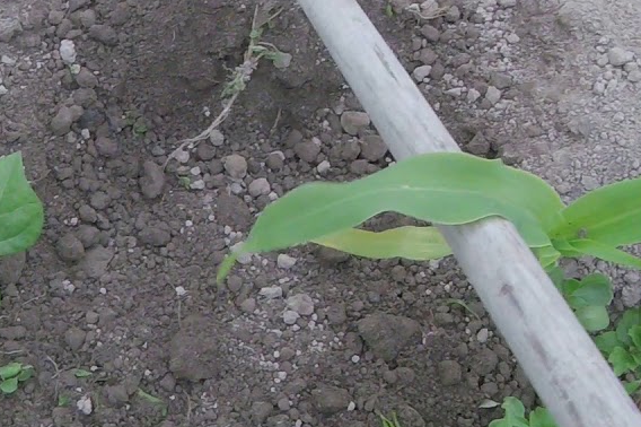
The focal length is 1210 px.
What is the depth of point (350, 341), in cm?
63.7
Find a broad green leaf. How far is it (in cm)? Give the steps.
Location: (412, 199)
Edge pixels: (256, 223), (553, 190)
Apparent size = sqrt((553 - 256)^2 + (223 - 190)^2) = 299 px
Real size ≈ 13.2 cm
Depth = focal length * real size / apparent size = 1210 * 13.2 / 299 = 53.4 cm
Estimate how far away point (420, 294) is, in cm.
65.2
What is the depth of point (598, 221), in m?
0.556
